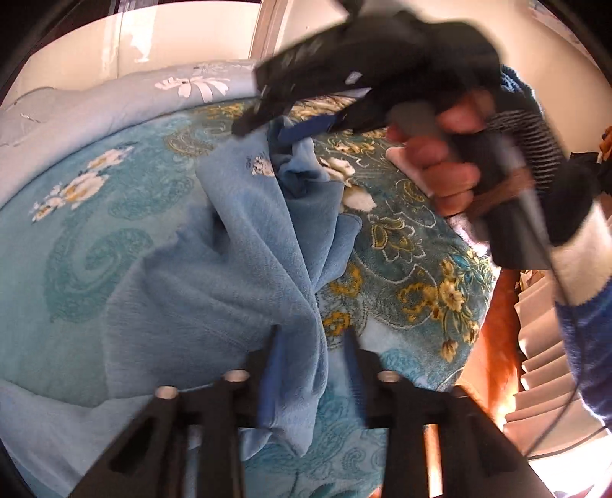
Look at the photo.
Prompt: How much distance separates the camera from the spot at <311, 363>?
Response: 117 mm

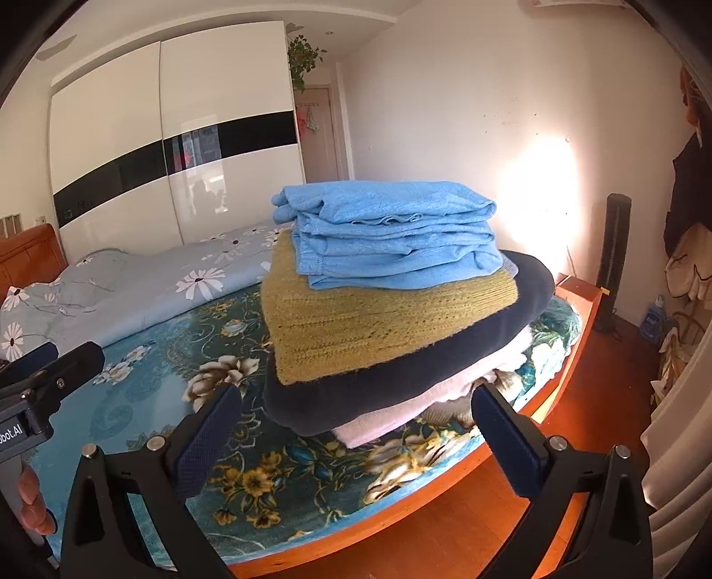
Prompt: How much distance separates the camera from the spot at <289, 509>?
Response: 258 mm

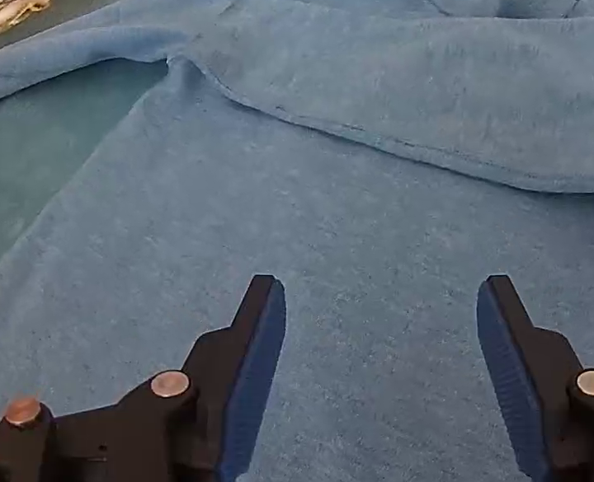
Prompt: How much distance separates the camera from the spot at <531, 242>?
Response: 182 mm

